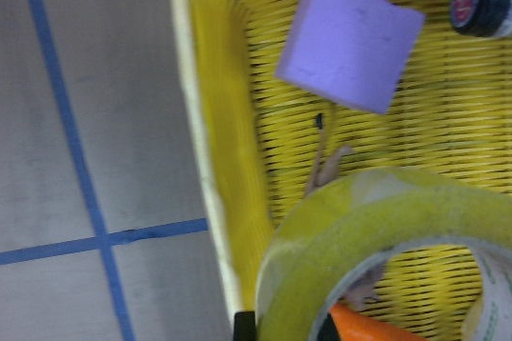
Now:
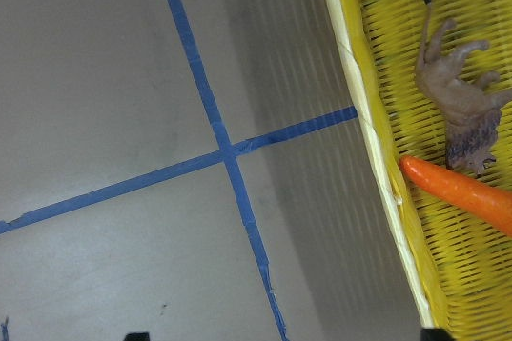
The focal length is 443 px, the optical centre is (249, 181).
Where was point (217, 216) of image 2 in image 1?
[87, 303]
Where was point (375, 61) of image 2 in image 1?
[266, 172]
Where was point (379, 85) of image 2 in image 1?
[268, 197]
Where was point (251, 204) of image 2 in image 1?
[124, 295]
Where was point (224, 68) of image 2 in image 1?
[106, 155]
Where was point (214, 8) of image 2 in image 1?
[99, 92]
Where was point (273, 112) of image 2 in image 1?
[154, 207]
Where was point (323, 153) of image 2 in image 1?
[205, 256]
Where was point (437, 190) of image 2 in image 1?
hidden
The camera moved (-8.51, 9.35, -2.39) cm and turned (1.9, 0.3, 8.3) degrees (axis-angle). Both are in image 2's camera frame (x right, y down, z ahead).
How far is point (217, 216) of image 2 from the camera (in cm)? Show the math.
In image 1: (87, 303)
Lens distortion: small
Corrected for the turn = (87, 303) rotated by (-1.9, -0.3, -8.3) degrees = (103, 342)
Parallax in y = 342 − 216 = 126 px
Pixels from centre = 342 − 181 = 161 px
Depth = (focal length × move down − pixels from centre × move ahead) / parallax = (443 × 9.35 − 161 × (-2.39)) / 126 = (4142.05 − (-384.79)) / 126 = 4526.84 / 126 = 35.9 cm
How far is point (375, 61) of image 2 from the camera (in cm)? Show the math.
In image 1: (266, 172)
Lens distortion: small
Corrected for the turn = (266, 172) rotated by (-1.9, -0.3, -8.3) degrees = (263, 184)
Parallax in y = 184 − 61 = 123 px
Pixels from centre = 184 − 181 = 3 px
Depth = (focal length × move down − pixels from centre × move ahead) / parallax = (443 × 9.35 − 3 × (-2.39)) / 123 = (4142.05 − (-7.17)) / 123 = 4149.22 / 123 = 33.7 cm
